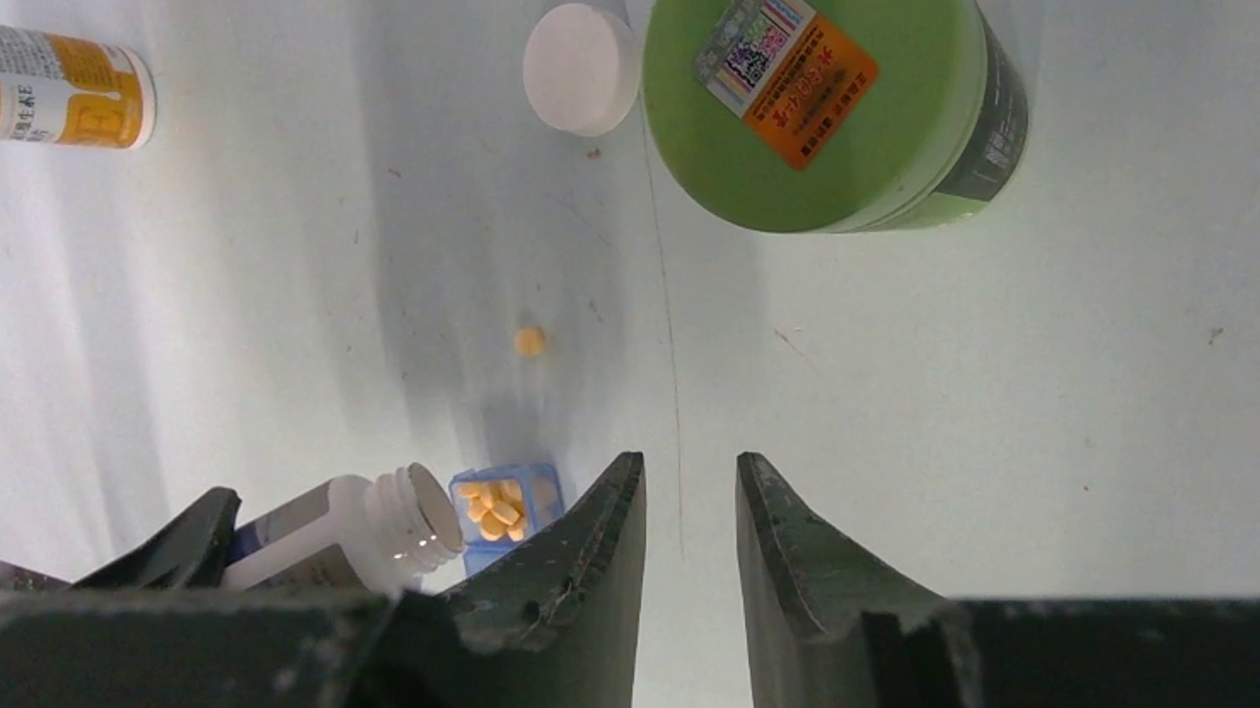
the orange label seen at [800, 111] real width = 0.012 m
the orange label seen at [800, 111] vs the white bottle farther = The white bottle
the orange label seen at [800, 111] max extent = 0.018 m
the white cap distance from viewpoint = 0.230 m
